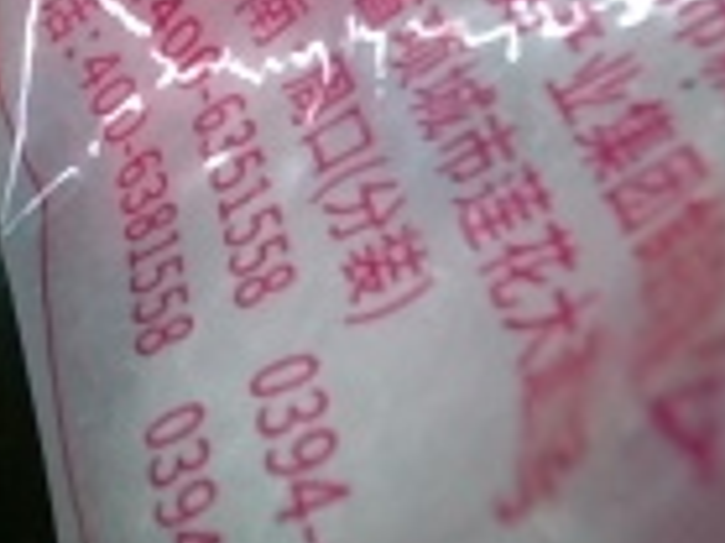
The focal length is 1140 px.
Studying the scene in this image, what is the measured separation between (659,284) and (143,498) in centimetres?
3.5

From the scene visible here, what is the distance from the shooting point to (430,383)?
69mm

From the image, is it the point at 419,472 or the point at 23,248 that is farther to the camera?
the point at 23,248

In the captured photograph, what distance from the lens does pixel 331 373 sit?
71 millimetres

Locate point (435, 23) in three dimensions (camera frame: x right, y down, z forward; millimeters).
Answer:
(5, -17, 77)

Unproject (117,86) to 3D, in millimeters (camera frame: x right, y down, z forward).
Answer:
(-19, -14, 87)

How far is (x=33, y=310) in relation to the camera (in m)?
0.09

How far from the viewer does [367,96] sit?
0.253 feet

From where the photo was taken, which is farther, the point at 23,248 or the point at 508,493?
the point at 23,248

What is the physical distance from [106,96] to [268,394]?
0.097ft

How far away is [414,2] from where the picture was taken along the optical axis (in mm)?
78

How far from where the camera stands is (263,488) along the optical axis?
7.1 centimetres

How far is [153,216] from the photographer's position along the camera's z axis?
0.08 metres

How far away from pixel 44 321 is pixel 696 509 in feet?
0.15

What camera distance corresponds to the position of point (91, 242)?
0.275 feet

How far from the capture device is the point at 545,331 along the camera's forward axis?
6.7cm

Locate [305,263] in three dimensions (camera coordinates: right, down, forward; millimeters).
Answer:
(-4, -1, 75)

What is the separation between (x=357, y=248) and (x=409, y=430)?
1.2cm

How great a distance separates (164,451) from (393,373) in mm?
17
